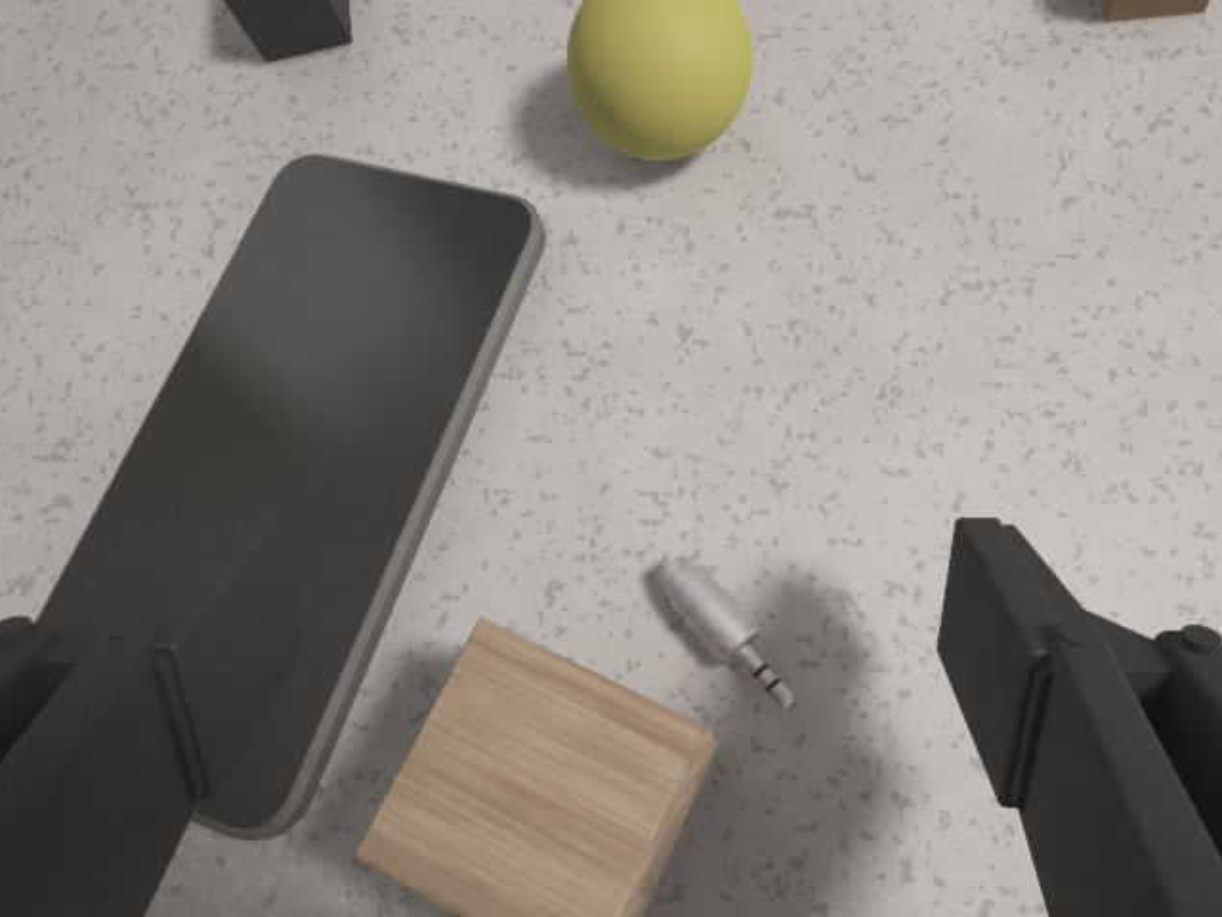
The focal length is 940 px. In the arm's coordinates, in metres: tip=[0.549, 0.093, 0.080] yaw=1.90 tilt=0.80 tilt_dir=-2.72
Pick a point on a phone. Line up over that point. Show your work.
Phone: at (316, 432)
Spot straight below the gripper: (648, 629)
Offset right in the image ~ -0.074 m
Offset up in the image ~ 0.042 m
Image right, in the arm's axes = (cos(yaw), sin(yaw)) = (cos(1.90), sin(1.90)) = (-0.323, 0.946)
Image up, in the arm's axes = (-sin(yaw), cos(yaw)) = (-0.946, -0.323)
Move = offset right * image right + offset up * image up = -0.074 * (-0.323, 0.946) + 0.042 * (-0.946, -0.323) = (-0.016, -0.084) m
Goal = tip + move = (0.549, 0.093) + (-0.016, -0.084) = (0.533, 0.009) m
Length of the move = sqrt((-0.016)**2 + (-0.084)**2) = 0.086 m
Lined up to begin with (within 0.02 m)? 0.086 >= 0.02, so no
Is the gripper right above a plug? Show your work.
Plug: at (718, 621)
Spot straight below the gripper: (648, 629)
Offset right in the image ~ 0.015 m
Offset up in the image ~ -0.001 m
Image right, in the arm's axes = (cos(yaw), sin(yaw)) = (cos(1.90), sin(1.90)) = (-0.323, 0.946)
Image up, in the arm's axes = (-sin(yaw), cos(yaw)) = (-0.946, -0.323)
Move = offset right * image right + offset up * image up = 0.015 * (-0.323, 0.946) + (-0.001) * (-0.946, -0.323) = (-0.004, 0.015) m
Goal = tip + move = (0.549, 0.093) + (-0.004, 0.015) = (0.545, 0.108) m
Length of the move = sqrt((-0.004)**2 + 0.015**2) = 0.016 m
Lined up (within 0.02 m)? 0.016 < 0.02, so yes
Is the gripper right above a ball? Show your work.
Ball: at (659, 73)
Spot straight below the gripper: (648, 629)
Offset right in the image ~ 0.005 m
Offset up in the image ~ 0.110 m
Image right, in the arm's axes = (cos(yaw), sin(yaw)) = (cos(1.90), sin(1.90)) = (-0.323, 0.946)
Image up, in the arm's axes = (-sin(yaw), cos(yaw)) = (-0.946, -0.323)
Move = offset right * image right + offset up * image up = 0.005 * (-0.323, 0.946) + 0.110 * (-0.946, -0.323) = (-0.106, -0.031) m
Goal = tip + move = (0.549, 0.093) + (-0.106, -0.031) = (0.443, 0.062) m
Length of the move = sqrt((-0.106)**2 + (-0.031)**2) = 0.110 m
Lined up (within 0.02 m)? 0.110 >= 0.02, so no
